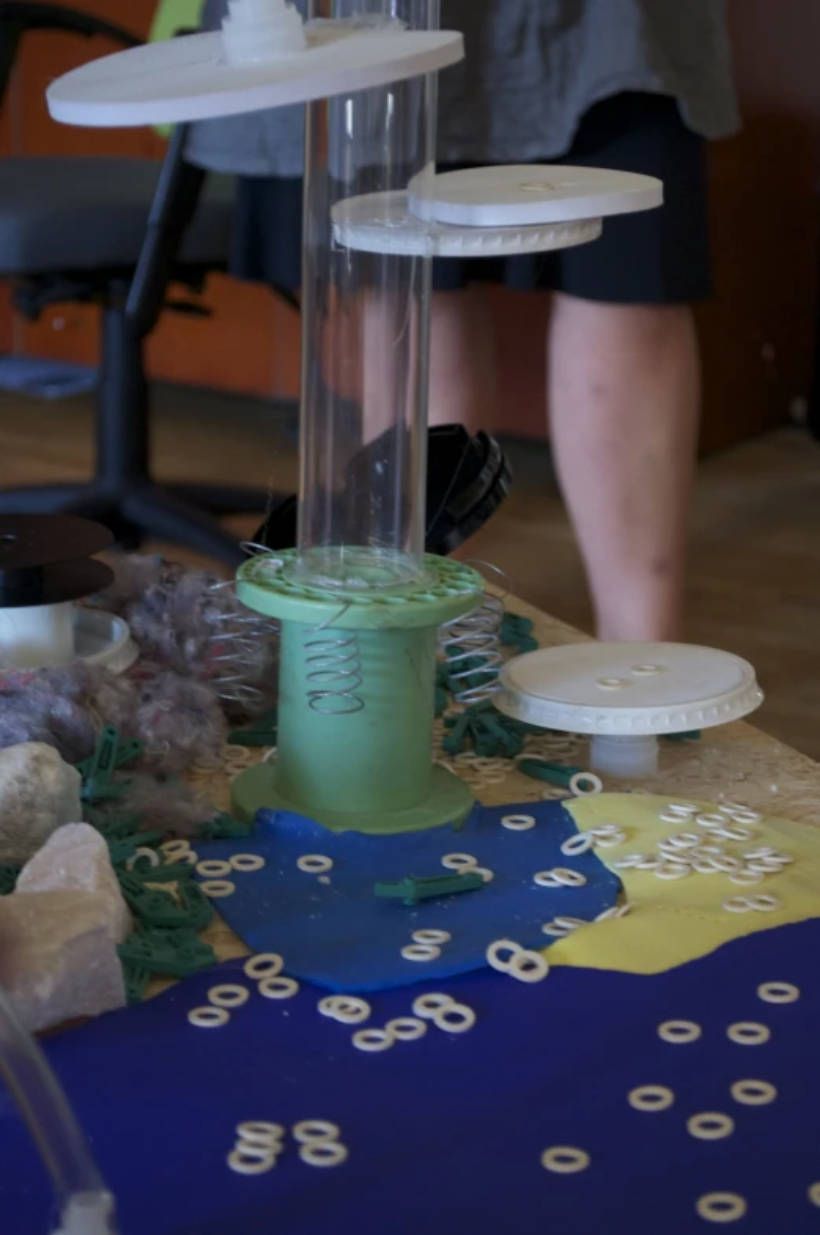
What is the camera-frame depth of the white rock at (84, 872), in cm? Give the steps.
Edge pixels: (19, 873), (131, 929)
Physical size across the line of sight ≈ 4.9 cm
Size in pixels = √((131 - 19)² + (929 - 873)²) = 125 px
Focal length ≈ 2640 px
Depth = focal length × physical size / size in pixels = 2640 × 4.9 / 125 = 103.5 cm
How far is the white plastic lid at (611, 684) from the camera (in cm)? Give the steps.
Edge pixels: (495, 694), (763, 694)
Physical size across the line of sight ≈ 12.0 cm
Size in pixels = 763 - 495 = 268 px
Depth = focal length × physical size / size in pixels = 2640 × 12.0 / 268 = 118.2 cm
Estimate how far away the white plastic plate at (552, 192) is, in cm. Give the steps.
Edge pixels: (410, 200), (662, 189)
Physical size across the line of sight ≈ 10.7 cm
Size in pixels = √((662 - 410)² + (200 - 189)²) = 252 px
Depth = focal length × physical size / size in pixels = 2640 × 10.7 / 252 = 112.1 cm
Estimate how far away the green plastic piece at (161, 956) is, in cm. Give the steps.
Edge pixels: (119, 952), (215, 956)
Physical size across the line of sight ≈ 3.8 cm
Size in pixels = √((215 - 119)² + (956 - 952)²) = 96 px
Depth = focal length × physical size / size in pixels = 2640 × 3.8 / 96 = 104.5 cm
